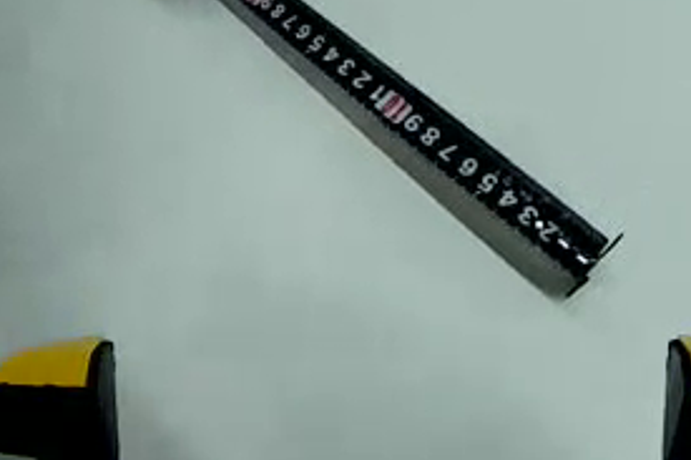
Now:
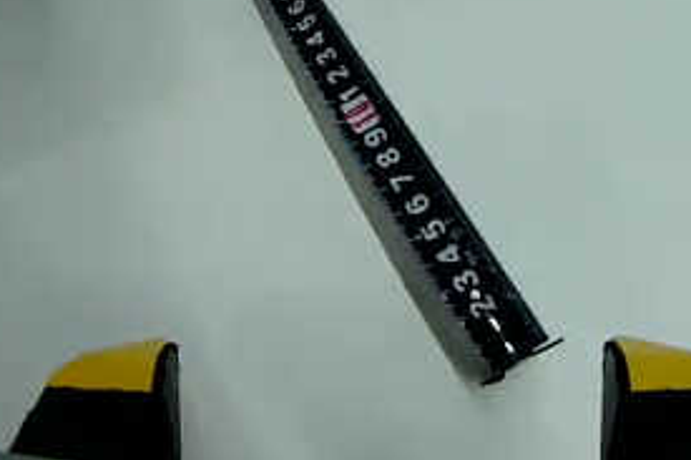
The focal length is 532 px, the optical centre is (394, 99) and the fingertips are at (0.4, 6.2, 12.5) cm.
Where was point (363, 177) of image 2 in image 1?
[416, 159]
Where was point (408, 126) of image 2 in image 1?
[438, 105]
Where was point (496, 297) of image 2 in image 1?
[556, 221]
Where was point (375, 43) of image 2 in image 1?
[380, 48]
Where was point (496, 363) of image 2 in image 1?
[576, 271]
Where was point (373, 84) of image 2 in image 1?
[396, 78]
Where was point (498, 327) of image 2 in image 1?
[566, 245]
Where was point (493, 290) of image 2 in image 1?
[552, 215]
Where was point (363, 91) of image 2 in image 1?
[389, 88]
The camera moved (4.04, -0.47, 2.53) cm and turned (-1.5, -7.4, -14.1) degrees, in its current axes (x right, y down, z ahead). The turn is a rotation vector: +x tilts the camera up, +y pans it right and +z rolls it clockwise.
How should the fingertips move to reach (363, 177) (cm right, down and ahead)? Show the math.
Match in image 1: (416, 159)
Lens distortion: small
With the camera's turn undone = (416, 159) rotated by (1.5, 7.4, 14.1) degrees = (471, 158)
Shift in x = 471 − 363 = 108 px
Pixels from centre = 471 − 394 = 77 px
Depth = (focal length × move right − pixels from centre × move ahead) ÷ shift = (532 × 4.04 − 77 × 2.53) ÷ 108 = (2149.28 − 194.81) ÷ 108 = 1954.47 ÷ 108 = 18.1 cm
Right of the camera = (x − centre x) × depth ÷ focal length = (363 − 394) × 18.1 ÷ 532 = -1.1 cm
Down from the camera = (y − centre y) × depth ÷ focal length = (177 − 99) × 18.1 ÷ 532 = 2.7 cm
From the fingertips = (right, down, depth) − fingertips = (-1.1, 2.7, 18.1) − (0.4, 6.2, 12.5) = (-1.5, -3.5, 5.6) cm
Is that point where the fingertips would close? no
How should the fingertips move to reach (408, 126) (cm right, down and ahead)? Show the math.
Match in image 1: (438, 105)
Lens distortion: small
With the camera's turn undone = (438, 105) rotated by (1.5, 7.4, 14.1) degrees = (506, 110)
Shift in x = 506 − 408 = 98 px
Pixels from centre = 506 − 394 = 112 px
Depth = (focal length × move right − pixels from centre × move ahead) ÷ shift = (532 × 4.04 − 112 × 2.53) ÷ 98 = (2149.28 − 283.36) ÷ 98 = 1865.92 ÷ 98 = 19.0 cm
Right of the camera = (x − centre x) × depth ÷ focal length = (408 − 394) × 19.0 ÷ 532 = 0.5 cm
Down from the camera = (y − centre y) × depth ÷ focal length = (126 − 99) × 19.0 ÷ 532 = 1.0 cm
From the fingertips = (right, down, depth) − fingertips = (0.5, 1.0, 19.0) − (0.4, 6.2, 12.5) = (0.1, -5.2, 6.5) cm
Is that point where the fingertips would close? no
